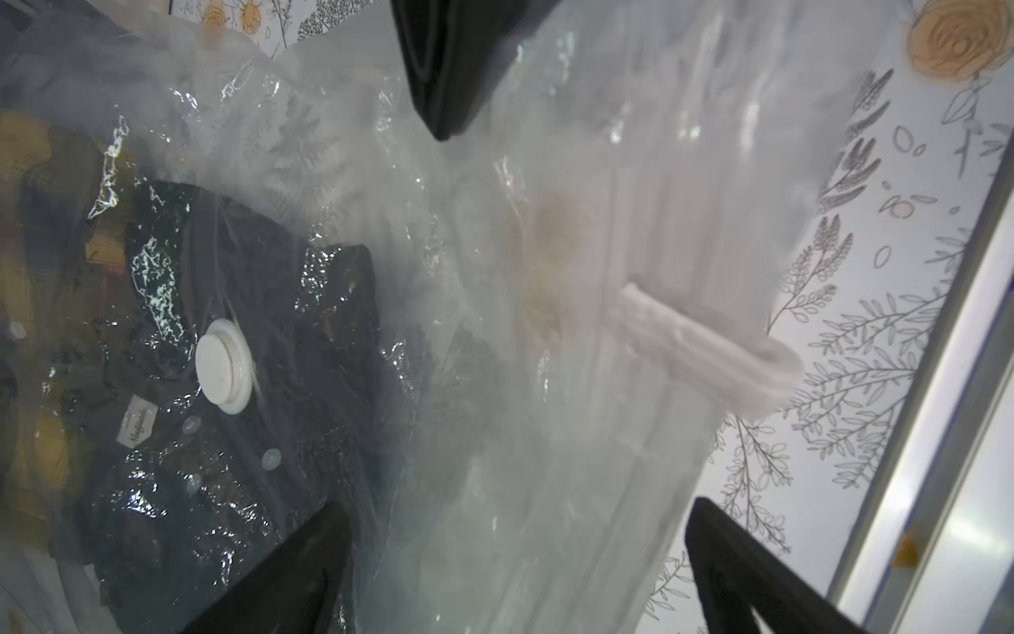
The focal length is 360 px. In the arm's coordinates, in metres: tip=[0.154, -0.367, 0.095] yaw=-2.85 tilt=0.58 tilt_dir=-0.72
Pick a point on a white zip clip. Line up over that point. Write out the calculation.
White zip clip: at (709, 351)
Where the gripper would land: (566, 429)
Error right in the picture ≈ 0.060 m
Error up in the picture ≈ 0.036 m
Picture right, in the arm's axes = (cos(yaw), sin(yaw)) = (cos(-2.85), sin(-2.85)) = (-0.958, -0.287)
Picture up, in the arm's axes = (-sin(yaw), cos(yaw)) = (0.287, -0.958)
Move = error right × picture right + error up × picture up = 0.060 × (-0.958, -0.287) + 0.036 × (0.287, -0.958) = (-0.047, -0.052) m
Goal = tip + move = (0.154, -0.367) + (-0.047, -0.052) = (0.107, -0.419) m
Distance to move = √((-0.047)² + (-0.052)²) = 0.070 m
Lined up before the move (within 0.02 m)? 0.070 ≥ 0.02, so no
